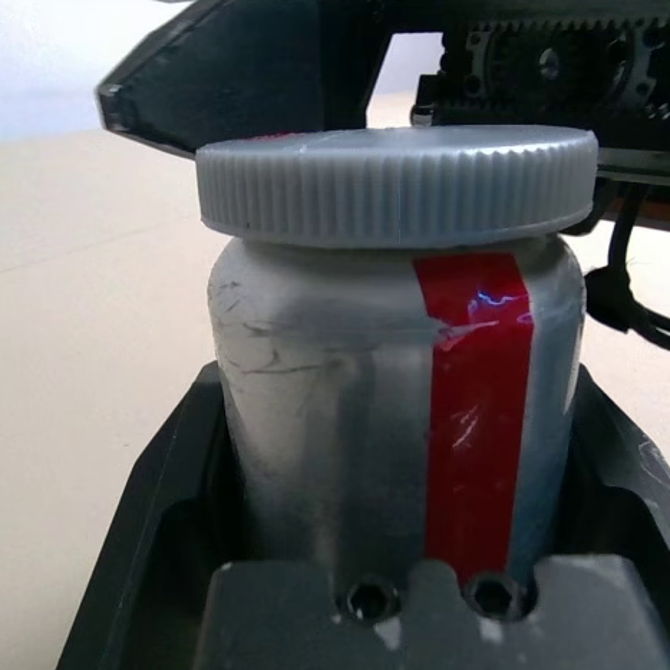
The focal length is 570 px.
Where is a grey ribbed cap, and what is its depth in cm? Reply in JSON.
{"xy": [451, 185], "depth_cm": 6.4}
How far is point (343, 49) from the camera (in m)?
0.134
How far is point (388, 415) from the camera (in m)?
0.072
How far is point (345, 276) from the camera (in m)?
0.069
